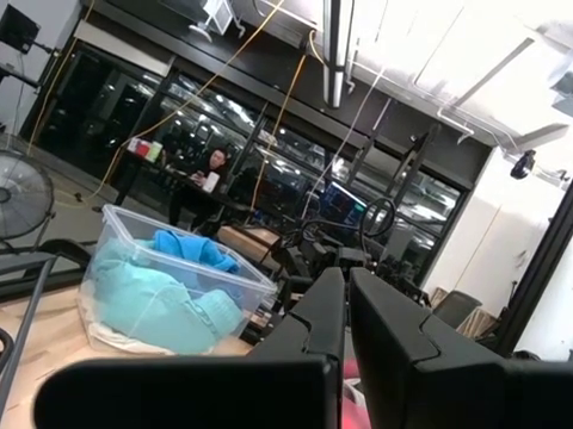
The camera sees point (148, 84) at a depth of 5.00 m.
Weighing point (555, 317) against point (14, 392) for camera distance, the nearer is point (14, 392).
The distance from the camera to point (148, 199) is 4.81 m.
